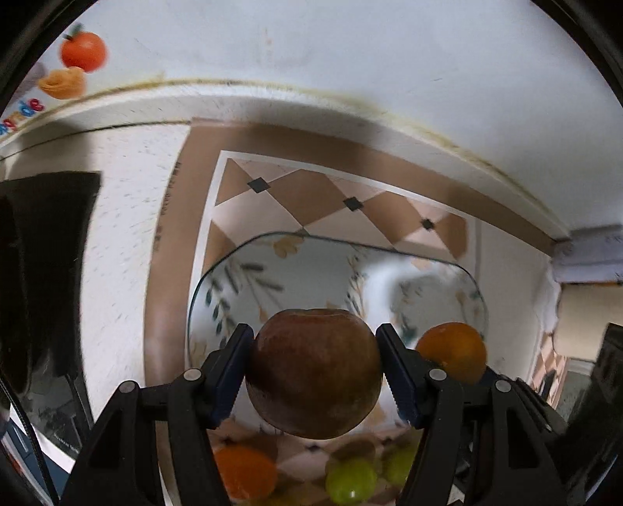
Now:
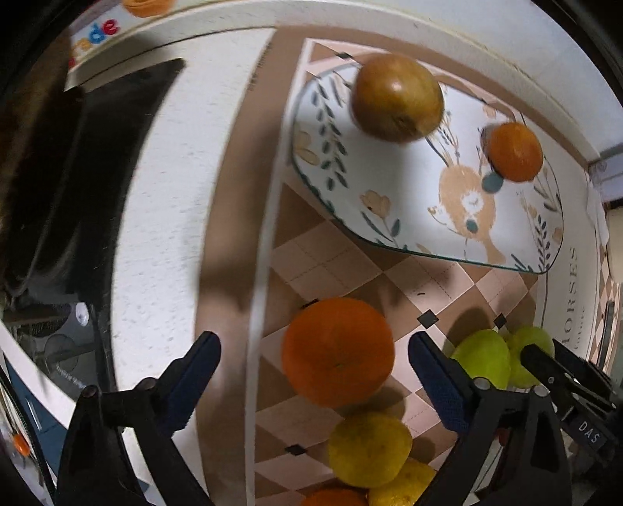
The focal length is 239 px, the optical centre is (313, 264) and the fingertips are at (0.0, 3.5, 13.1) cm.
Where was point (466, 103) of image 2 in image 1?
[390, 264]
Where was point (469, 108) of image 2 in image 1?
[392, 266]
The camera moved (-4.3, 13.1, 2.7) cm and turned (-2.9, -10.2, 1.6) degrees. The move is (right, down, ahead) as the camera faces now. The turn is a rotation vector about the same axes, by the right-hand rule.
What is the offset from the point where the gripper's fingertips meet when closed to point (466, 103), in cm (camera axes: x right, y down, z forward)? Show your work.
Match in image 1: (390, 264)
Lens distortion: too large to triangulate
Depth by eye ≈ 14.5 cm
Right of the camera ≈ 13.9 cm
Down from the camera ≈ -14.6 cm
Offset = (right, down, depth) - fingertips = (13.9, -14.6, 14.5) - (0.0, 3.5, 13.1) = (13.9, -18.1, 1.4) cm
Between the fingers? no
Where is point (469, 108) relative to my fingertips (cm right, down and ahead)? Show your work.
Match in image 1: (392, 266)
Lens distortion: too large to triangulate
Depth by eye ≈ 14.8 cm
Right of the camera ≈ 14.2 cm
Down from the camera ≈ -14.2 cm
Offset = (right, down, depth) - fingertips = (14.2, -14.2, 14.8) - (0.0, 3.5, 13.1) = (14.2, -17.7, 1.7) cm
Between the fingers? no
